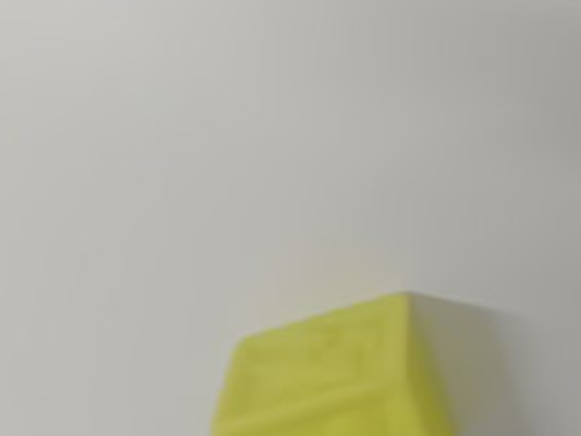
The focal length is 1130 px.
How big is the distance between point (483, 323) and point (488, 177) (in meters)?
0.05

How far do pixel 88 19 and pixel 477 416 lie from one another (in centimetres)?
16.5

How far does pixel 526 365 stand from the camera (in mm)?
342

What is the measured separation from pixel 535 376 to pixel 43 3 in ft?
0.59

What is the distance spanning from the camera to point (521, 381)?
0.34 m

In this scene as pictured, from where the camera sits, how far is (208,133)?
32.9 cm

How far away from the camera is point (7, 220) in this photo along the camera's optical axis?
34.4cm

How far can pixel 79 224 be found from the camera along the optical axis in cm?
34.2

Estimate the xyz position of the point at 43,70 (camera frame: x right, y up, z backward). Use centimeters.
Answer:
(-6.8, 4.2, -32.9)

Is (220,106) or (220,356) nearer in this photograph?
(220,106)

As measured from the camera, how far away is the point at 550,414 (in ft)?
1.14

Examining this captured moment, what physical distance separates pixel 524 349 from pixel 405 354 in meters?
0.05

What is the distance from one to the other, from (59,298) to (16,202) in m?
0.03

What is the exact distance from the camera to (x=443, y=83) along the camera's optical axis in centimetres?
31.8

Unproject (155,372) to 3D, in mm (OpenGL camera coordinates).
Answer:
(-40, -47, -355)

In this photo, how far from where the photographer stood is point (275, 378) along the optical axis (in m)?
0.32

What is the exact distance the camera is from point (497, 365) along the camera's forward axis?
34.3cm

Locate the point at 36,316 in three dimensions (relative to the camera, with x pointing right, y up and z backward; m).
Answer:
(-0.074, -0.029, -0.353)

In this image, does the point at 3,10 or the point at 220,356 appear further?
the point at 220,356

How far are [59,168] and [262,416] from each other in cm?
9.5
